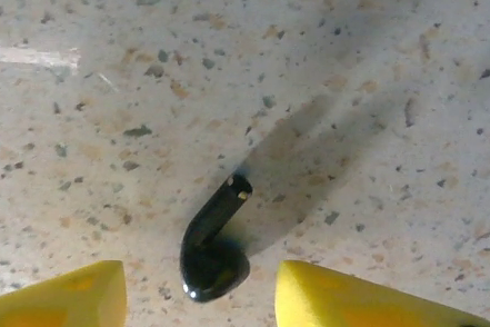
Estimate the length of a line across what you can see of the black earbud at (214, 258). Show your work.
Real size ≈ 2.5 cm
Opposite edges: (213, 299), (217, 191)
Size in pixels = √((217 − 213)² + (299 − 191)²) = 108 px
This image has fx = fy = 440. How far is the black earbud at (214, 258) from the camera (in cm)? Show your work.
Depth = focal length × real size / size in pixels = 440 × 2.5 / 108 = 10.2 cm
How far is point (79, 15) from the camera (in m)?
0.08
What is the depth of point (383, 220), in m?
0.10
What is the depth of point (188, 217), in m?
0.10
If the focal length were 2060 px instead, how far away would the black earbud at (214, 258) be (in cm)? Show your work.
Depth = focal length × real size / size in pixels = 2060 × 2.5 / 108 = 47.7 cm
